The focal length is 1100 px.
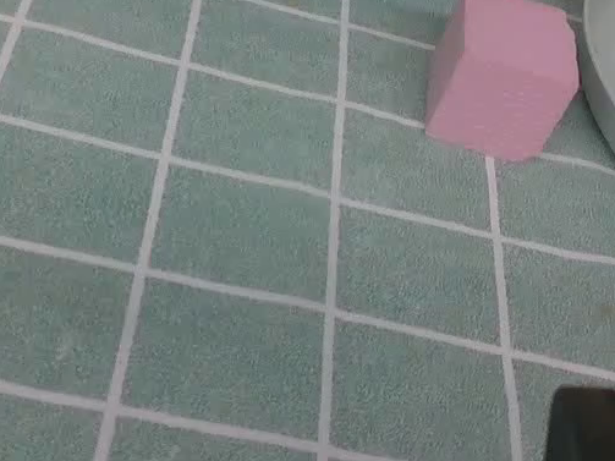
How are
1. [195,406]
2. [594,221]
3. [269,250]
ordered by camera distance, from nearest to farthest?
[195,406] < [269,250] < [594,221]

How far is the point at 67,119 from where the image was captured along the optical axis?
29.1 cm

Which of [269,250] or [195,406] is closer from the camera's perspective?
[195,406]

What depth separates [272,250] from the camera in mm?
282

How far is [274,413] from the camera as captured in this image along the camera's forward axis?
0.25 m

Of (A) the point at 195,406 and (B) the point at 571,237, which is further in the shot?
(B) the point at 571,237

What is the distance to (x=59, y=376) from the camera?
0.24m

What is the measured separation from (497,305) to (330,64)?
0.10 m

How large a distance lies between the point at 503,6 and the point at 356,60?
4.9cm

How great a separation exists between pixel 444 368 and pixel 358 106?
0.09 metres

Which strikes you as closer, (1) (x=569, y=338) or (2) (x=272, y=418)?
(2) (x=272, y=418)

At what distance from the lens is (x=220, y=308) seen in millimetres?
264

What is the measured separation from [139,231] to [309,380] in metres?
0.06

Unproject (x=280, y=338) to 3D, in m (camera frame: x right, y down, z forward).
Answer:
(-0.006, 0.026, 0.263)

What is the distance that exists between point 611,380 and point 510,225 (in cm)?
5.3

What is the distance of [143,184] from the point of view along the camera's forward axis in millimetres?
283

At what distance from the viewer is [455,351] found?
0.912 feet

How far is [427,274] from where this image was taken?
293 millimetres

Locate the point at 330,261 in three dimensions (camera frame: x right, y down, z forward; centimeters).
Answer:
(0.6, 0.8, 28.5)

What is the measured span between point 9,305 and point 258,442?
0.06 m

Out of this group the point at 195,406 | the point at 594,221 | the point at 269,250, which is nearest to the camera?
the point at 195,406

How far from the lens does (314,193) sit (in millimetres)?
300

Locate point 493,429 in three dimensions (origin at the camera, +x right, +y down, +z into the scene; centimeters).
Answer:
(4.4, 4.7, 26.5)
